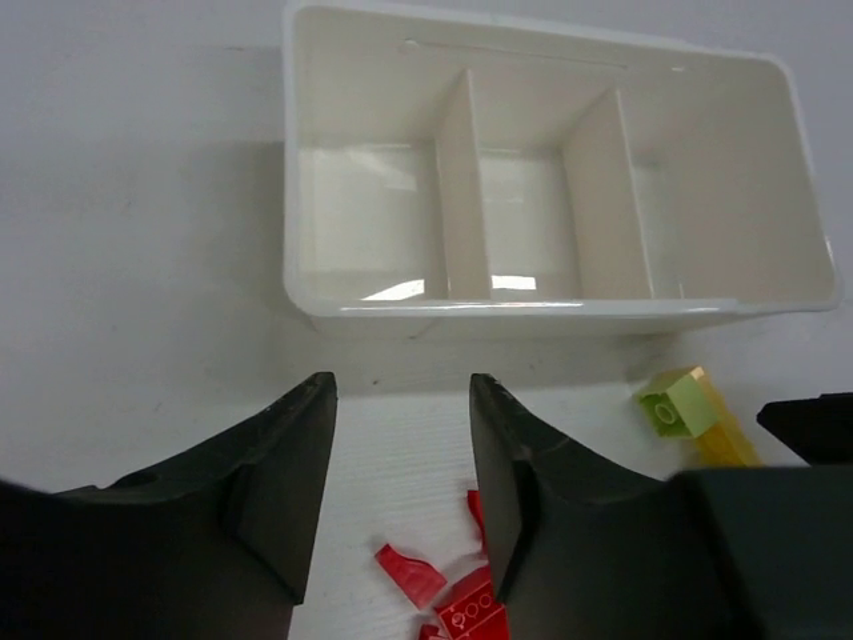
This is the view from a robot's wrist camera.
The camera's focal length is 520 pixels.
Q1. Where does the light green lego located at (676, 407) sit laterally compared with the fingertips?
(A) 14.5 cm right
(B) 14.5 cm left
A1. A

Q2. Along the gripper's pointing direction, would the light green lego located at (676, 407) lie beyond a 11 cm advance?
(A) Yes
(B) No
A2. B

